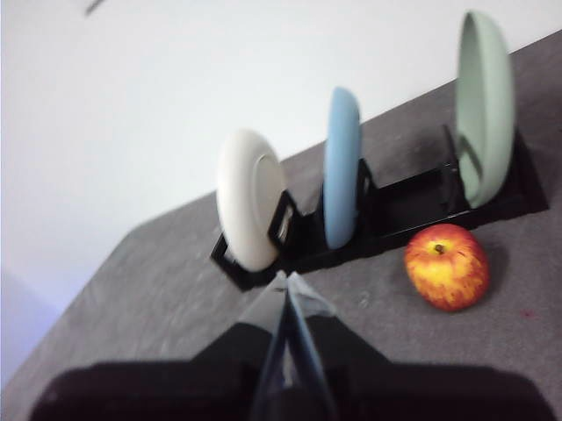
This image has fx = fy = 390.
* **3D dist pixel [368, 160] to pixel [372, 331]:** 34.4 centimeters
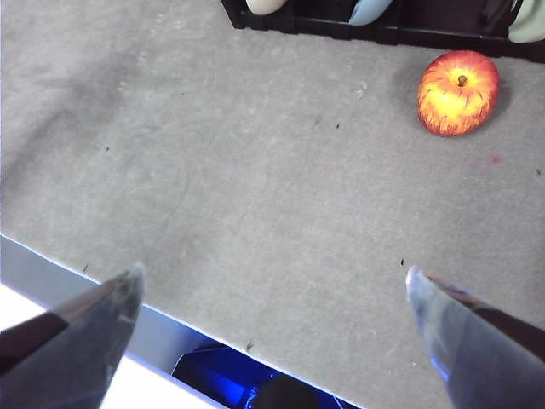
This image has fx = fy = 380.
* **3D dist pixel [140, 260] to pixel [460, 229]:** 33.1 centimeters
